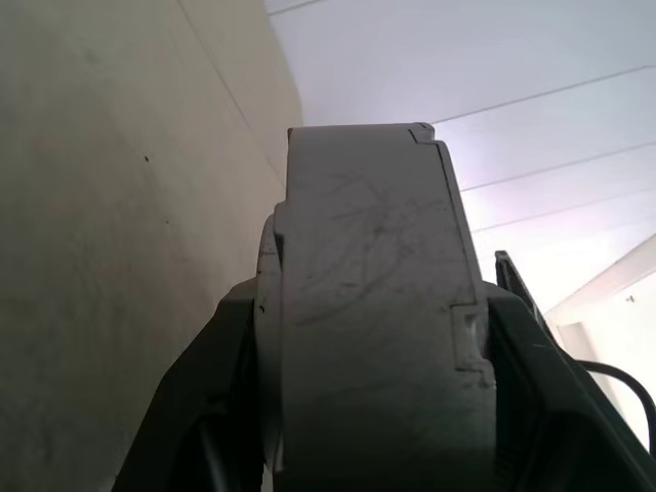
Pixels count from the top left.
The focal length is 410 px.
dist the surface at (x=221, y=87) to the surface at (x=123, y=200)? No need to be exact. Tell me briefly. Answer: Best guess: 7 inches.
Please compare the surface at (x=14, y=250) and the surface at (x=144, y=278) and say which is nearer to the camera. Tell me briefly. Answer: the surface at (x=14, y=250)
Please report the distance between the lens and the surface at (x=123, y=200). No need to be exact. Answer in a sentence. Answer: I'd estimate 5 inches.
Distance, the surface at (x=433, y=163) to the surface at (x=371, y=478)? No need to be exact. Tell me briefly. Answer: roughly 2 inches
